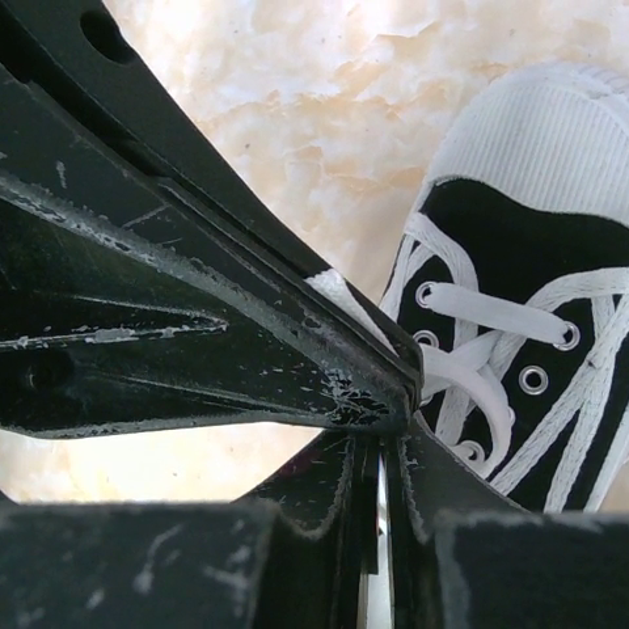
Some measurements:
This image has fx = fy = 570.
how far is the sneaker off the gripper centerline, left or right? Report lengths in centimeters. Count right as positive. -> 4.7
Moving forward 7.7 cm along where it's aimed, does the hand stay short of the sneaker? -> No.
